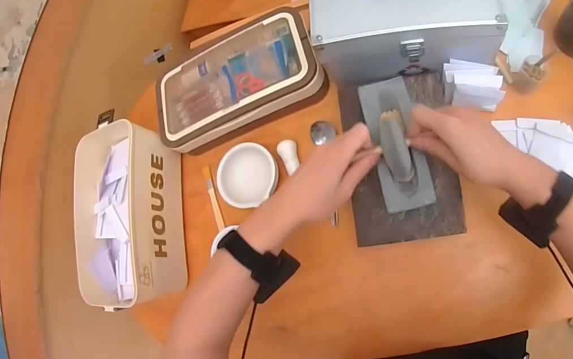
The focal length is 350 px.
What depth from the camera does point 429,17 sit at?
1.145ft

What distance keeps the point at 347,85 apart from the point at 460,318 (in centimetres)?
38.5

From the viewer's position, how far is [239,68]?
1.758ft

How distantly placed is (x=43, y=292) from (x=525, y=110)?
0.978m

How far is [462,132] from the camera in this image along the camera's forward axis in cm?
30.6

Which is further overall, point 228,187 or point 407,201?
point 228,187

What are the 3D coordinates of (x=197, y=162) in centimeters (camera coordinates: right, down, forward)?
(-16.0, -3.2, 61.7)

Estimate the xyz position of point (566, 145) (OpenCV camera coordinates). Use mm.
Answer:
(371, -59, 361)

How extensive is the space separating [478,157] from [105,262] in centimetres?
57.8

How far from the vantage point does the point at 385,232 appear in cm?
44.4

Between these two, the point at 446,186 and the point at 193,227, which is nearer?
the point at 446,186

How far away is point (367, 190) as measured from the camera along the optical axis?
45.3 cm

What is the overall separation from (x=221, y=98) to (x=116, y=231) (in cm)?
29.4

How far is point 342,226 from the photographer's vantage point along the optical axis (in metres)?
0.502

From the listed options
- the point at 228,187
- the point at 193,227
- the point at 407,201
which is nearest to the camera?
the point at 407,201

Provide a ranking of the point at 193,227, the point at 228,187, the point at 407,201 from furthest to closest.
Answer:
the point at 193,227
the point at 228,187
the point at 407,201

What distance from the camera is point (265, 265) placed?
0.423 metres

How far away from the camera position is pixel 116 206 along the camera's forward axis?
20.75 inches

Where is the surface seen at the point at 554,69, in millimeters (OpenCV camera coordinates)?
(408, -193, 414)

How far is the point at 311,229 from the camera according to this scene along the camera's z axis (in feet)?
1.684

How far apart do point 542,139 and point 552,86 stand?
0.366 ft

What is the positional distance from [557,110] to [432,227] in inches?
11.17
